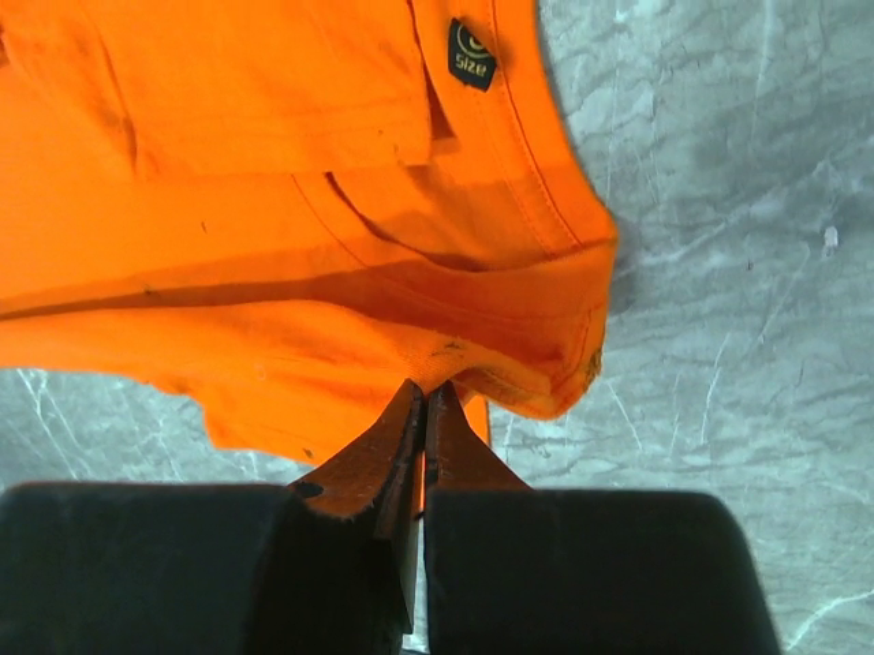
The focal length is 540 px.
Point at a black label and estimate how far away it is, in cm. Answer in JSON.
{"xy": [471, 62], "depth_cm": 15.2}
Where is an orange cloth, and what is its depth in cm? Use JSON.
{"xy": [268, 219], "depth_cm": 22.2}
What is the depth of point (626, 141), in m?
0.158
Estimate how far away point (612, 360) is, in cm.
19.8
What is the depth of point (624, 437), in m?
0.214
